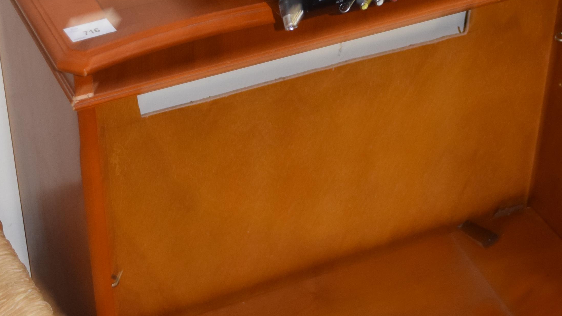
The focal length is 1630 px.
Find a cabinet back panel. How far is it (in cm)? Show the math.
Pixel: (323, 161)
Endpoints: (115, 241), (545, 78)
Size in the image = sqrt((545 - 115)^2 + (241 - 78)^2) = 460 px
True size: about 49.1 cm
Distance from the camera = focal length * true size / size in the image = 1630 * 49.1 / 460 = 174.0 cm
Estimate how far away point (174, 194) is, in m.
1.63
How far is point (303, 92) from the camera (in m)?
1.66
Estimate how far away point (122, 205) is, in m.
1.60
